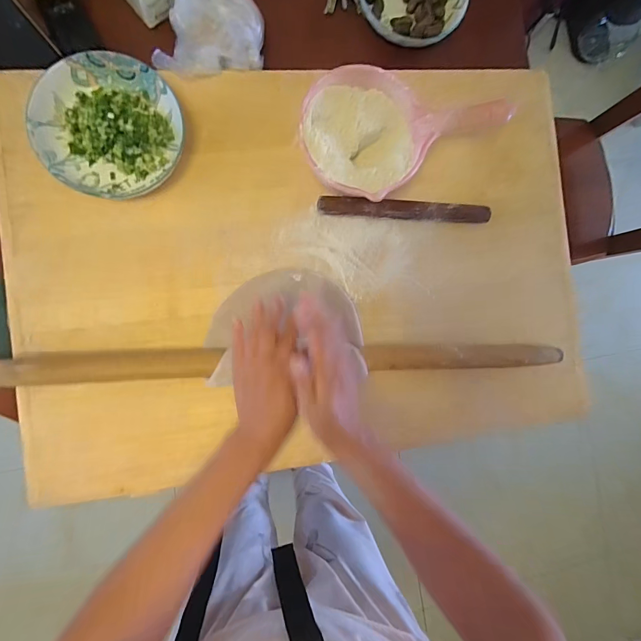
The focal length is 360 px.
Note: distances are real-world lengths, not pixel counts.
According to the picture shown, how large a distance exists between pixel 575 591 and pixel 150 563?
1.810 metres

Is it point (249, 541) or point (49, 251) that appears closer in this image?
point (49, 251)

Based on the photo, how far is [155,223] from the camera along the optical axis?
1.571 ft

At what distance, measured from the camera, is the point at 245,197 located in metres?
0.498

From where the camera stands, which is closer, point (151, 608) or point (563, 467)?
point (151, 608)

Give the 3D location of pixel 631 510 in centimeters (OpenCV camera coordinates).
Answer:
(127.0, 77.3, 146.8)

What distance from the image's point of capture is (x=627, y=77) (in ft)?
4.487

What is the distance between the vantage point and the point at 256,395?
0.379 metres

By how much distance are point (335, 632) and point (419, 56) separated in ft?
2.508

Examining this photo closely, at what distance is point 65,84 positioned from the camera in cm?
44.3

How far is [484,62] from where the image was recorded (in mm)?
558

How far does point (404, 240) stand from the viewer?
0.528 m

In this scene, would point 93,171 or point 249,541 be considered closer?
point 93,171

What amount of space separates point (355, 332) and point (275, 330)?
0.140 m

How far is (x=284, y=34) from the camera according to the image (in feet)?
1.795

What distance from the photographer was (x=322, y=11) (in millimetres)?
549

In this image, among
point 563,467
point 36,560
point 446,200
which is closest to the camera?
point 446,200

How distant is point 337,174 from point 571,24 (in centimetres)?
160.9

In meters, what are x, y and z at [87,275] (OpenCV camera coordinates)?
(-0.303, -0.058, 0.468)

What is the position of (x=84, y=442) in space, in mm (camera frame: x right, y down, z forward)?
(-305, 157, 465)

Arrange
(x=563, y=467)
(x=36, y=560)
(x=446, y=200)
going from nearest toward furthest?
(x=446, y=200), (x=36, y=560), (x=563, y=467)

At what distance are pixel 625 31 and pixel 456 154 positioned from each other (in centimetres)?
141.6

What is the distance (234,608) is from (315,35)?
0.844 m
